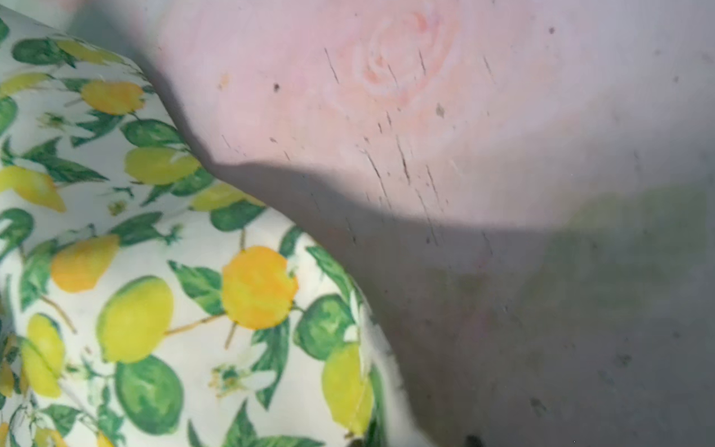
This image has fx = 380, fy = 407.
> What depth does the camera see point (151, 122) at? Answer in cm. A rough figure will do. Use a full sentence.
Seen from the camera, point (151, 122) lies at a depth of 17 cm.
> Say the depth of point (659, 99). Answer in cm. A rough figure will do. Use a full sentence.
The camera sees point (659, 99) at a depth of 9 cm.
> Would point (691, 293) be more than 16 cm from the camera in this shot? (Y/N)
N.
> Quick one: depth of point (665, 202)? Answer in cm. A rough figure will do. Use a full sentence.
Relative to the camera, point (665, 202) sits at a depth of 8 cm.
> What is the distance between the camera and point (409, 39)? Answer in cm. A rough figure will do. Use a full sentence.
The distance from the camera to point (409, 39) is 13 cm.
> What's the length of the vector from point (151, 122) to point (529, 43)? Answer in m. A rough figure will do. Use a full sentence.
The actual distance between point (151, 122) and point (529, 43) is close to 0.15 m.
